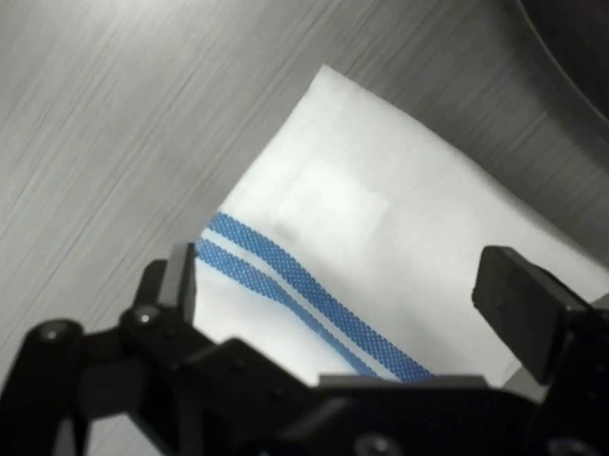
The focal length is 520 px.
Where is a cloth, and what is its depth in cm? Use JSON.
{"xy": [385, 182], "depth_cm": 20.9}
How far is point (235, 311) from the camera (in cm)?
23.7
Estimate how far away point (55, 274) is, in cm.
26.7
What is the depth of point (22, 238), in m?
0.263
